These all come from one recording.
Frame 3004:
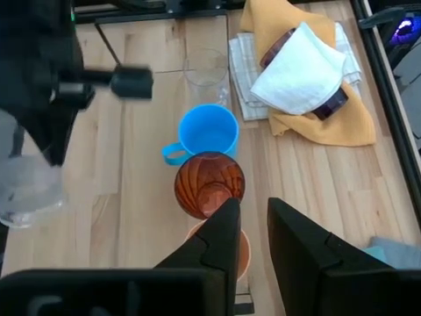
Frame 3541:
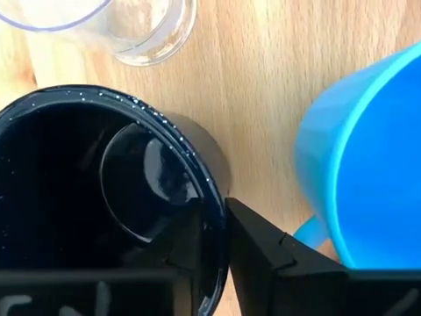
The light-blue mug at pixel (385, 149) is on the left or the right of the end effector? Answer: right
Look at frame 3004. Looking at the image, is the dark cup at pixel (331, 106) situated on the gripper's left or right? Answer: right
